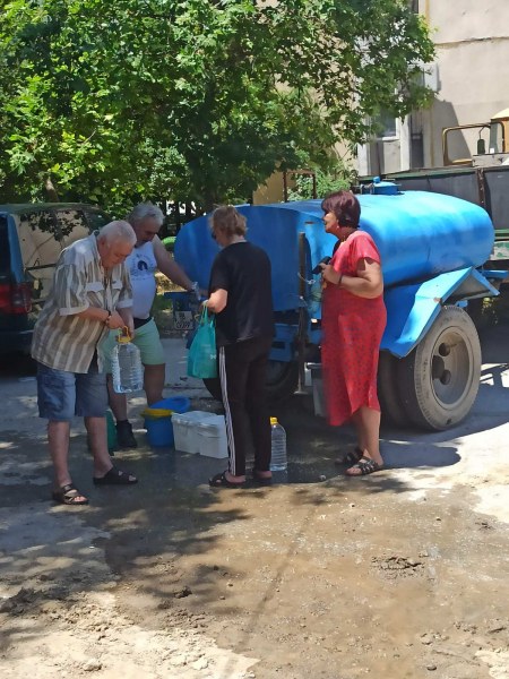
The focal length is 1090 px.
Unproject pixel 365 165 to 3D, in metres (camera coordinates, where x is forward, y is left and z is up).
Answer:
(21.86, -2.23, 3.47)

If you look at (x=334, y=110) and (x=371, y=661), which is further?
(x=334, y=110)

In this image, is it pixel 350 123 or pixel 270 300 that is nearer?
pixel 270 300

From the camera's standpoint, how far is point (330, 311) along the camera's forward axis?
22.5 ft

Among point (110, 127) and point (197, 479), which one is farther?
point (110, 127)

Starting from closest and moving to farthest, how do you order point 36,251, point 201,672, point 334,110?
point 201,672 → point 36,251 → point 334,110

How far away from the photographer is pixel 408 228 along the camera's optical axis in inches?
303

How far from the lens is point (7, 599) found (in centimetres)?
501

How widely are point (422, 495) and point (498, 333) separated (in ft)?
17.8

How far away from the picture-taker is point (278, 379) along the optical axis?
8.44 m

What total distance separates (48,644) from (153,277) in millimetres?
3642

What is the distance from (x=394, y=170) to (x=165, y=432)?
15.2 meters

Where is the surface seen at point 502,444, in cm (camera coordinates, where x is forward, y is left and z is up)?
(737, -167, -71)

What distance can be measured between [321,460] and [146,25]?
5931 mm

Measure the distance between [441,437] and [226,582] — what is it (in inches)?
114

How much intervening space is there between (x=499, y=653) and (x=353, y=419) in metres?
2.80

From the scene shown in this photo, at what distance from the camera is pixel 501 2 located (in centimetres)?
2064

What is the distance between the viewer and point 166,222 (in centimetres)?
2205

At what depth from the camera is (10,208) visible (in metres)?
10.5

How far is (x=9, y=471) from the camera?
23.7 feet

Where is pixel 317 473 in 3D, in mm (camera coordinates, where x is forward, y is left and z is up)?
(6930, -398, -850)

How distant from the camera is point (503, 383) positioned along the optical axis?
30.4 feet

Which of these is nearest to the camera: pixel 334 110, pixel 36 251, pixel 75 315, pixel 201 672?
pixel 201 672
